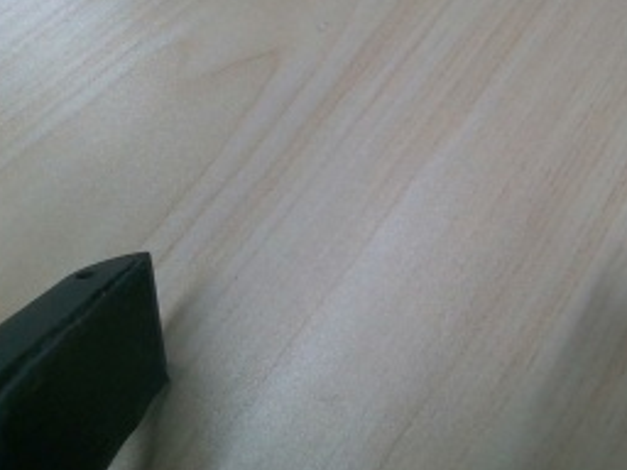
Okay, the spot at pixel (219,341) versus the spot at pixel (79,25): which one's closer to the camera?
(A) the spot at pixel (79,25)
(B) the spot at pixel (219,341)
B
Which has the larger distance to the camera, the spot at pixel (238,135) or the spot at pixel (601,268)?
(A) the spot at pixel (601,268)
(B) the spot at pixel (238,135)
B
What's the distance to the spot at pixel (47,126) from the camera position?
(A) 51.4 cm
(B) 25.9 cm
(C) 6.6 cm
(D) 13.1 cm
D
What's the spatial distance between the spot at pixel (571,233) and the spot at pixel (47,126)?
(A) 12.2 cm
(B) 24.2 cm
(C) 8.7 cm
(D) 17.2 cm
A
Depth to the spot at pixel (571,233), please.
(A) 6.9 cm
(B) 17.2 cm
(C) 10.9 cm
C
